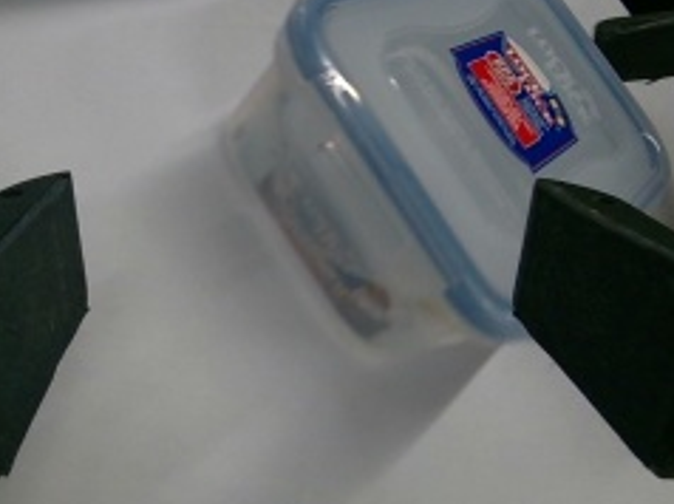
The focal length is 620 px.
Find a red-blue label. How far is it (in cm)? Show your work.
Location: (522, 109)
Opposite edges: (478, 41), (555, 157)
Size in the image = sqrt((555 - 478)^2 + (157 - 41)^2) = 139 px
Physical size: about 3.6 cm
Distance from the camera = focal length * physical size / size in the image = 620 * 3.6 / 139 = 16.1 cm
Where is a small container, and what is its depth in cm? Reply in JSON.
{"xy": [437, 94], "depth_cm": 14.5}
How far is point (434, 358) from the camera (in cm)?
18.0
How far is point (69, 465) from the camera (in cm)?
12.0
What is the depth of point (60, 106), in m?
0.153
